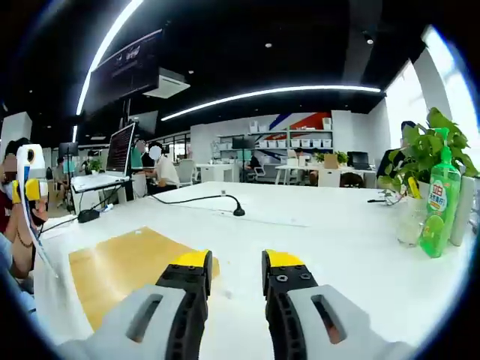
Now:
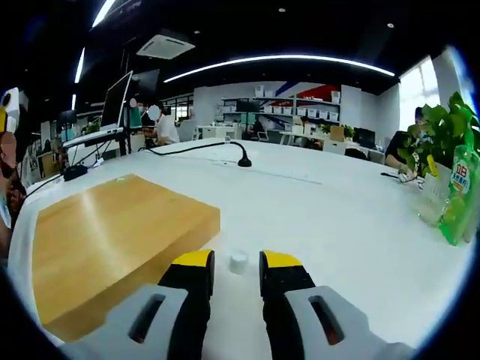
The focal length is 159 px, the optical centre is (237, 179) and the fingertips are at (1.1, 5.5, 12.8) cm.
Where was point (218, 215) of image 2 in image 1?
[218, 263]
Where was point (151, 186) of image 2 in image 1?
[166, 241]
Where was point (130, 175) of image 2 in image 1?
[145, 229]
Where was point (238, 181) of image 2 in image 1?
[235, 231]
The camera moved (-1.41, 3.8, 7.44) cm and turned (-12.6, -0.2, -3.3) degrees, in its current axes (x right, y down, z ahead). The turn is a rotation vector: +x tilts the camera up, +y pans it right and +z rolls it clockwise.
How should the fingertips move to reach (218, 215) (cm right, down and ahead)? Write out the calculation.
In image 1: (218, 263)
Lens distortion: small
Without the rotation = (218, 263) rotated by (12.6, 0.2, 3.3) degrees = (217, 221)
Parallax in y = 221 − 215 = 6 px, too small to triangulate
Estimated depth ≈ 16.2 cm
Right of the camera = (x − centre x) × depth ÷ focal length = (218 − 237) × 16.2 ÷ 159 = -1.9 cm
Down from the camera = (y − centre y) × depth ÷ focal length = (215 − 179) × 16.2 ÷ 159 = 3.7 cm
Offset = (right, down, depth) − fingertips = (-1.9, 3.7, 16.2) − (1.1, 5.5, 12.8) = (-3.0, -1.8, 3.4) cm
If I closed now, would that point be between the fingertips? no
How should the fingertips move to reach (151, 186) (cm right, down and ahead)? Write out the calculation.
In image 1: (166, 241)
Lens distortion: too large to triangulate
Estimated depth ≈ 20.6 cm
Right of the camera ≈ -12.5 cm
Down from the camera ≈ 1.0 cm
Offset = (right, down, depth) − fingertips = (-12.5, 1.0, 20.6) − (1.1, 5.5, 12.8) = (-13.6, -4.5, 7.8) cm
If I closed now, would that point be between the fingertips? no
